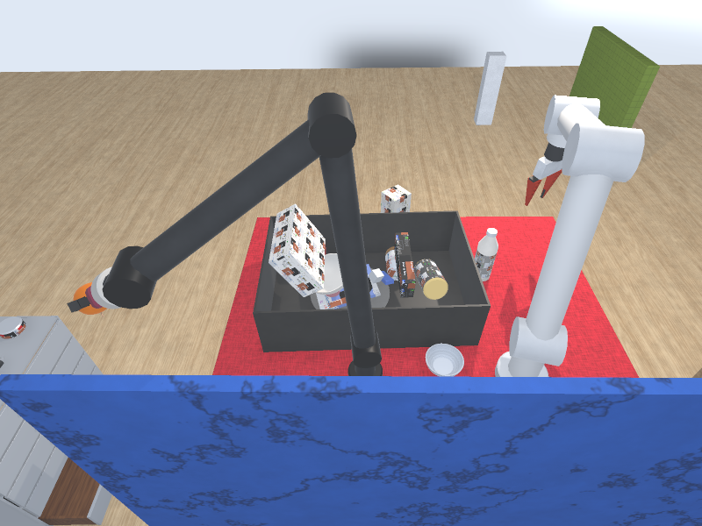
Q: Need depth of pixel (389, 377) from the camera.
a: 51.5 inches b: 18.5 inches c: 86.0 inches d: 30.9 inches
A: b
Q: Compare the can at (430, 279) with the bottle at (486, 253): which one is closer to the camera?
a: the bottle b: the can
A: b
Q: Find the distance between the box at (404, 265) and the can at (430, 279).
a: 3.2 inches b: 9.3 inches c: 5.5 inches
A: c
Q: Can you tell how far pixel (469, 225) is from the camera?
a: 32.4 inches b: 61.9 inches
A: b
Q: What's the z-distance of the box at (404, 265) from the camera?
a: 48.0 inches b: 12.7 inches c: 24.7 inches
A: a
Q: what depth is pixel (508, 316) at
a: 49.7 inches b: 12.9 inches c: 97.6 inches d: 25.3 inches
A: a
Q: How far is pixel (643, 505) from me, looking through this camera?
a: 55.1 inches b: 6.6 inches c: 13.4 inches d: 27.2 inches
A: d
